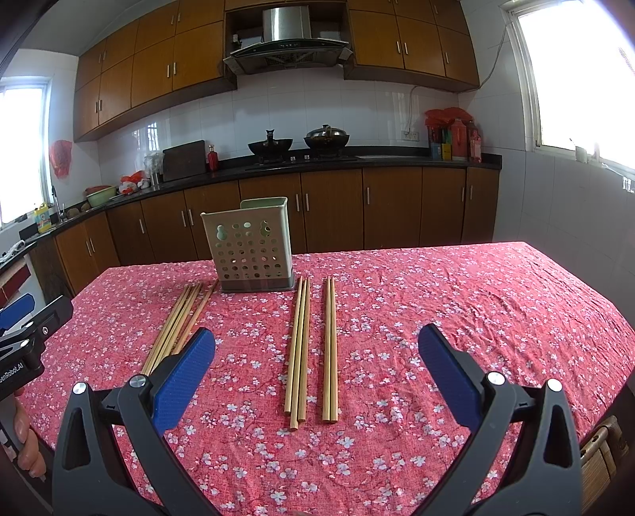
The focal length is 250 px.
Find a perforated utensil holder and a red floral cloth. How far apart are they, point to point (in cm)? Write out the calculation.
Perforated utensil holder: pixel (250, 244), depth ≈ 37.3 cm
Red floral cloth: pixel (501, 301), depth ≈ 31.6 cm
Difference in the image plane ≈ 41.9 cm
Depth difference = 37.3 - 31.6 = 5.7 cm
Straight-line distance = sqrt(difference in the image plane^2 + depth difference^2) = sqrt(41.9^2 + 5.7^2) = 42.3 cm
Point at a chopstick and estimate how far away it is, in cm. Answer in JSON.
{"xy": [307, 301], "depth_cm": 36.9}
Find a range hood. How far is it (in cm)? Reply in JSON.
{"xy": [274, 54], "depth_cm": 123.7}
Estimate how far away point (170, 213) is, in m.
1.434
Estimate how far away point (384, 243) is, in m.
1.660
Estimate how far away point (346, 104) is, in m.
1.755
